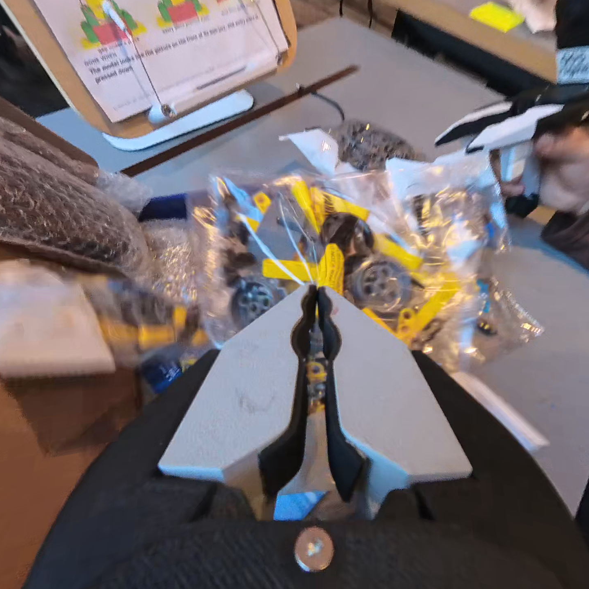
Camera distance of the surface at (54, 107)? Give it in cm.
Close to 161.7 cm.

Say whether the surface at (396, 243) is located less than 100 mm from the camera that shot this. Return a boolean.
False

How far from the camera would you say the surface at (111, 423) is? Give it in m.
Maybe 0.234 m.

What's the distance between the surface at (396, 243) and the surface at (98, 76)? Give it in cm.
It comes to 35.0 cm.

